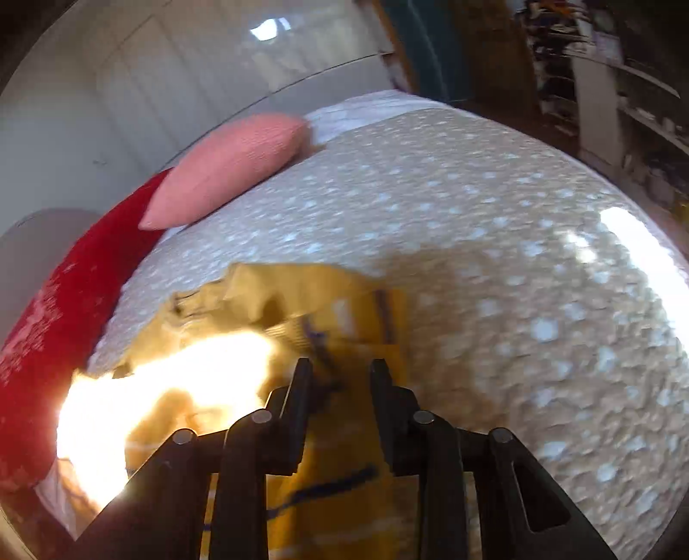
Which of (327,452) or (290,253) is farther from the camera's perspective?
(290,253)

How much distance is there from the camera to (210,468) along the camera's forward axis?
0.058 m

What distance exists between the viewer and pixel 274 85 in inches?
55.68

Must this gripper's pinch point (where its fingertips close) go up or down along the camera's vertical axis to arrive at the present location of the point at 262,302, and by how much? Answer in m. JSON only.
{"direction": "up", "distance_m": 0.032}

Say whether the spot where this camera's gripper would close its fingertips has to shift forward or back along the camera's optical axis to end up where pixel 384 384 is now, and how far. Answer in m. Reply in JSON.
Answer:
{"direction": "back", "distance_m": 0.037}

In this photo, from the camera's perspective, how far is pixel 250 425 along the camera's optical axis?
6.8 centimetres

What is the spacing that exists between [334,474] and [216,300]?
0.201m

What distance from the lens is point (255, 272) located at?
227 millimetres

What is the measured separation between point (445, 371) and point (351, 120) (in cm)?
70.2

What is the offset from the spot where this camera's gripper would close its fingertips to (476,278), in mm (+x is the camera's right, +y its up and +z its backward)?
(91, 48, -33)

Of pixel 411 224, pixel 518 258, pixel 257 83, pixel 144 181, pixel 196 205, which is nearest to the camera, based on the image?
pixel 518 258

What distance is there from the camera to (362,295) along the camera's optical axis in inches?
5.68

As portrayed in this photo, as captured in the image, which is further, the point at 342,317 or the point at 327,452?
the point at 342,317

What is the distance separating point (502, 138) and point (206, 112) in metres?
2.109

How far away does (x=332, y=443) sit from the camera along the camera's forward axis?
10.3cm

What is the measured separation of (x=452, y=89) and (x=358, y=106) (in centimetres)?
240.3

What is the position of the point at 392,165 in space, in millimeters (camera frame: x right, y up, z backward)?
(68, 172, -313)

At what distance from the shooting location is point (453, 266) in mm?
177

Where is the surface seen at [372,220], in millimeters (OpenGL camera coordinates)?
(31, 75, -252)

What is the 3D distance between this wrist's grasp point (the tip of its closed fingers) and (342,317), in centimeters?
2.7

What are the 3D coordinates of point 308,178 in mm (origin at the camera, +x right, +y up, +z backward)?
(-51, 190, -395)

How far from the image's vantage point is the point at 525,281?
0.466ft

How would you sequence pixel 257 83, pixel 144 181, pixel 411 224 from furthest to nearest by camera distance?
pixel 144 181
pixel 257 83
pixel 411 224

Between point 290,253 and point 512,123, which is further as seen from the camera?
point 512,123

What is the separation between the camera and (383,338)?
0.438ft

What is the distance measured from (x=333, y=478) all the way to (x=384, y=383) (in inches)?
1.98

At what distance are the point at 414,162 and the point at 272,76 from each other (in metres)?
1.856
